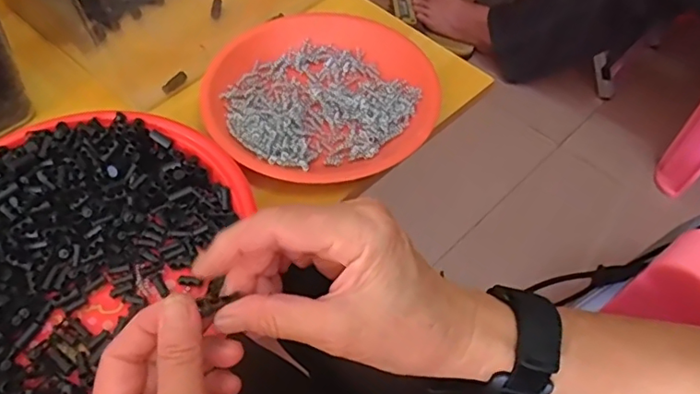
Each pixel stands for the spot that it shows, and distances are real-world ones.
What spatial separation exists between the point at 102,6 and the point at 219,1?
0.375 feet

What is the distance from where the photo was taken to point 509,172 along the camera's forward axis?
115.3cm

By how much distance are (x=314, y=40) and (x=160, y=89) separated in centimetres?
14.8

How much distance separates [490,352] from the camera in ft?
0.899

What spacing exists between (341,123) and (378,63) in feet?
0.261

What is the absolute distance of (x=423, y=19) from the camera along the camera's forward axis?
4.187 feet

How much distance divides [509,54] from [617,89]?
240 mm

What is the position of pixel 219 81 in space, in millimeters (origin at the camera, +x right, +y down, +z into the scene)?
(-111, -98, 476)

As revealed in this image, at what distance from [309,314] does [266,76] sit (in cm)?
30.2

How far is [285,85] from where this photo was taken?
50.2 cm

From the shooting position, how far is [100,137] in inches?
16.80

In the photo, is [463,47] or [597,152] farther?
[463,47]

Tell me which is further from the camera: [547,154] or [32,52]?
[547,154]

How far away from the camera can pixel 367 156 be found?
0.452 meters

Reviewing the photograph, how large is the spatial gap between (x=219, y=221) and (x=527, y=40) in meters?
0.970

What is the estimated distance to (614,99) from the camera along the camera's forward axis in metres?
1.221

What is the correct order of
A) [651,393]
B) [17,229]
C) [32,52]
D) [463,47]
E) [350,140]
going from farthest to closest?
1. [463,47]
2. [32,52]
3. [350,140]
4. [17,229]
5. [651,393]

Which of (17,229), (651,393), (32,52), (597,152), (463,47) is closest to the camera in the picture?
(651,393)

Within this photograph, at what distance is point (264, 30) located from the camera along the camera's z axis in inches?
20.19

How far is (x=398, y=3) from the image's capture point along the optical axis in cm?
127.2

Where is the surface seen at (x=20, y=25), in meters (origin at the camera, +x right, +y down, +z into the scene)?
(-0.324, -0.169, 0.541)

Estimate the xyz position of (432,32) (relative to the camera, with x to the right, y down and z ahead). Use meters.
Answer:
(0.185, -0.371, 1.281)

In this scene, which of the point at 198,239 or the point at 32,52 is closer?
the point at 198,239
